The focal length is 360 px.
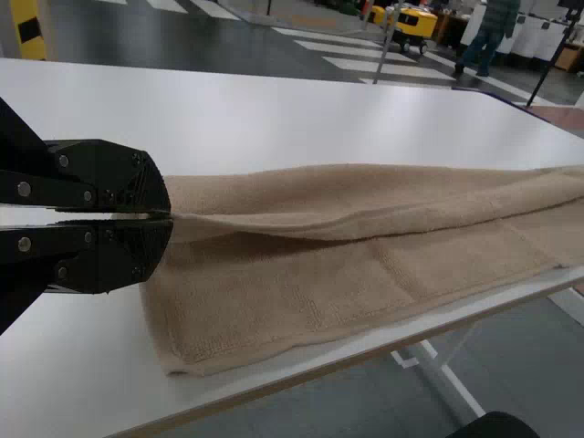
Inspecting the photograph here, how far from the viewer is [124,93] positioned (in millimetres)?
520

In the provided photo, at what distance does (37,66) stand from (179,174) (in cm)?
35.9

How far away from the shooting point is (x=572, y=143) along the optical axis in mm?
758

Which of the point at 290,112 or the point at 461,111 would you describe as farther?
the point at 461,111

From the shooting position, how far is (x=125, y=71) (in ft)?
1.930

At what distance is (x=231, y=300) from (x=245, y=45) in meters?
5.085

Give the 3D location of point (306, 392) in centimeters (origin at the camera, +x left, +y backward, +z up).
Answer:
(-4.4, -105.5, -52.5)

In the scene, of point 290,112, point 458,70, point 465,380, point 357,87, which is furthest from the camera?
point 458,70

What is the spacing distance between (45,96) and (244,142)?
0.267 m

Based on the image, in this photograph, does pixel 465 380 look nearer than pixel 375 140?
No

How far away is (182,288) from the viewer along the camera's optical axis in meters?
0.256

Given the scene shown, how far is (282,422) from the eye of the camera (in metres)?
0.976

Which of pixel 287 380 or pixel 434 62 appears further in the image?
pixel 434 62

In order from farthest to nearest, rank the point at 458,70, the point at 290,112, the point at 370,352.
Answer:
1. the point at 458,70
2. the point at 290,112
3. the point at 370,352

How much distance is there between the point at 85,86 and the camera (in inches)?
20.15

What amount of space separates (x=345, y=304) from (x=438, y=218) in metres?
0.172

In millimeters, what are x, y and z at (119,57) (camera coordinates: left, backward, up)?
(1595, -3288, 1460)

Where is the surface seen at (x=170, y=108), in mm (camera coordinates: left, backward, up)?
(173, -511, 154)

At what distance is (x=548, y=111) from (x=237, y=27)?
4.796 metres

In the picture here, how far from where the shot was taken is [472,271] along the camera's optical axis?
0.336 m

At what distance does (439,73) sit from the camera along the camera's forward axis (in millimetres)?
5800

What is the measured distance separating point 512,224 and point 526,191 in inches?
2.89

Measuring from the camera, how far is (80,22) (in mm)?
4104
